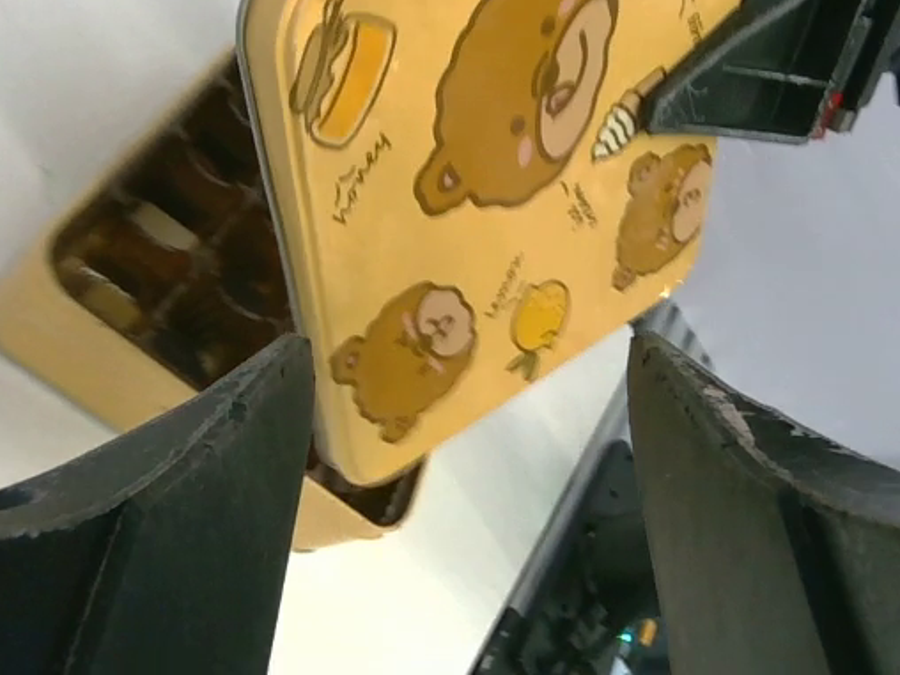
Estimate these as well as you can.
what's the forward distance to the gold tin at column 465, row 27 from the fingertips along the gripper's pointing direction
(Unit: centimetres) Answer: ~9.0 cm
